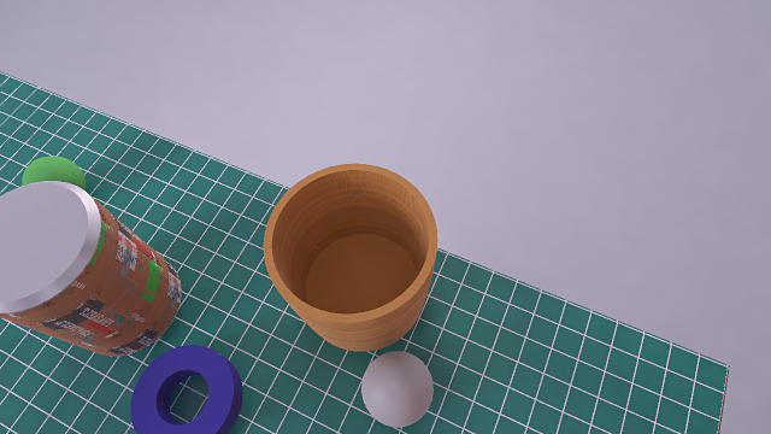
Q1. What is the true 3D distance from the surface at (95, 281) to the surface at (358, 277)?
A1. 157 mm

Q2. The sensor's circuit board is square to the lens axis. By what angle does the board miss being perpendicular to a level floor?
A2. 63°

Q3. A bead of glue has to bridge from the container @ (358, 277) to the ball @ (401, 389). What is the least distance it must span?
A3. 7 mm

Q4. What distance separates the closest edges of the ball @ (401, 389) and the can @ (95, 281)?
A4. 139 mm

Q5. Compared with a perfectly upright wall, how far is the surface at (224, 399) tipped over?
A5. 89°

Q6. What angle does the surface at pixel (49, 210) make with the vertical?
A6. 90°

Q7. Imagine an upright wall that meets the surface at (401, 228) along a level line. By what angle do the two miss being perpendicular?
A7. 87°

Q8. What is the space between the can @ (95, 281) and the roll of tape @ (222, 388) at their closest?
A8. 18 mm

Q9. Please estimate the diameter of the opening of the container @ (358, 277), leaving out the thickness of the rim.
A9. 85 mm

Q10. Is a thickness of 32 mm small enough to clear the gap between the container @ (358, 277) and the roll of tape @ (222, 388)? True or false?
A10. true

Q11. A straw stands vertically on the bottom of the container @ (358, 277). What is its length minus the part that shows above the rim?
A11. 80 mm

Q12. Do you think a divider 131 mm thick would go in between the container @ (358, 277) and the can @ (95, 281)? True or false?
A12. false

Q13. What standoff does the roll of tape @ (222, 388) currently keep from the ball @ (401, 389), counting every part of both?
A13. 78 mm

